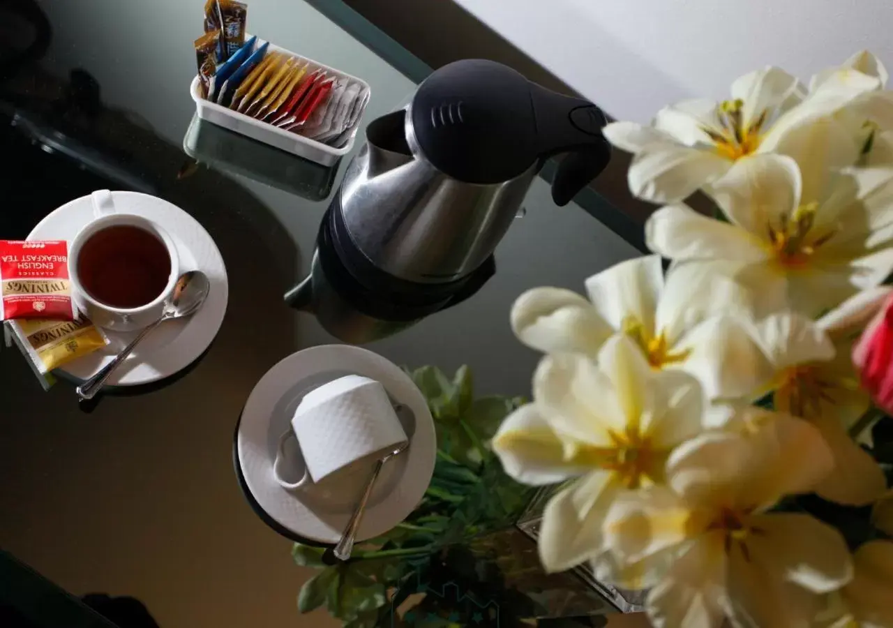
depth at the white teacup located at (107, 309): 72.2 cm
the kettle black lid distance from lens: 68.4 cm
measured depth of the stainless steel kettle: 70.0 cm
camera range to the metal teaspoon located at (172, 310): 76.0 cm
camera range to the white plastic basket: 84.6 cm
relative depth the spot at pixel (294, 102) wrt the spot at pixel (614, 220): -13.3 cm
